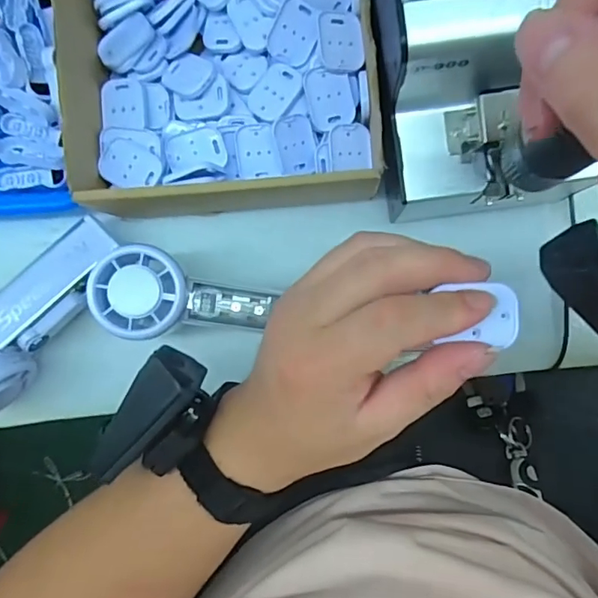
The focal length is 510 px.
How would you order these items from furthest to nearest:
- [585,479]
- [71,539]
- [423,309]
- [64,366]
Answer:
[585,479]
[64,366]
[71,539]
[423,309]

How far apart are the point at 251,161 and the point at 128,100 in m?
0.090

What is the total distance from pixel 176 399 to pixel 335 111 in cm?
21.3

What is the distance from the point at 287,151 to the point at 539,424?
0.347m

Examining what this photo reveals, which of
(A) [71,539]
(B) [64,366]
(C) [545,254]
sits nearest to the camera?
(C) [545,254]

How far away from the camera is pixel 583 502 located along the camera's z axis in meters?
0.434

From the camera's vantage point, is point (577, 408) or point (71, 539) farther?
point (577, 408)

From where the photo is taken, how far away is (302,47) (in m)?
0.346

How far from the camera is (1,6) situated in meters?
0.378

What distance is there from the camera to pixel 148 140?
13.73 inches

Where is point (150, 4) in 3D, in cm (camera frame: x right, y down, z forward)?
(-9.8, -19.8, 36.0)

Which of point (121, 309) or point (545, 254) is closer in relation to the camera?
point (545, 254)

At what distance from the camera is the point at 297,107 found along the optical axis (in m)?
0.347

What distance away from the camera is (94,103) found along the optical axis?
1.140 feet

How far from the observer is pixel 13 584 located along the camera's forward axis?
1.013 ft

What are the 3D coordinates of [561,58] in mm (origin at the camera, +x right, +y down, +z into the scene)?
(72, -65, 135)

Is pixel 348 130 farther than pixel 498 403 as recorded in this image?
No

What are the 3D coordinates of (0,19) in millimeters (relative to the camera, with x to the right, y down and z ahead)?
(-204, -194, 379)

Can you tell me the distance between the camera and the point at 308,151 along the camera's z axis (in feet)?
1.156

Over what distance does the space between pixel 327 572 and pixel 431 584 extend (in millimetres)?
56

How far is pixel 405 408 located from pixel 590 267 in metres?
0.100

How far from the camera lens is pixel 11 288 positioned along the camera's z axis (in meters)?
0.354

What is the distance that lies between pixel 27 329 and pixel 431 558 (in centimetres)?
28.7
